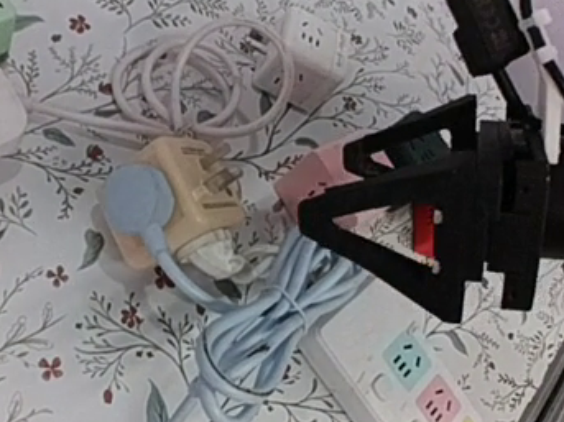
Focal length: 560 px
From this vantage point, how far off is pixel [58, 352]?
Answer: About 29.2 cm.
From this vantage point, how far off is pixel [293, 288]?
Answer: About 30.3 cm.
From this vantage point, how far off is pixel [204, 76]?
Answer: About 42.4 cm.
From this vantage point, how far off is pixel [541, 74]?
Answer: About 20.0 cm.
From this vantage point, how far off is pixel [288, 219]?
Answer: About 41.0 cm.
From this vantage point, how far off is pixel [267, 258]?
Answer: About 38.4 cm.
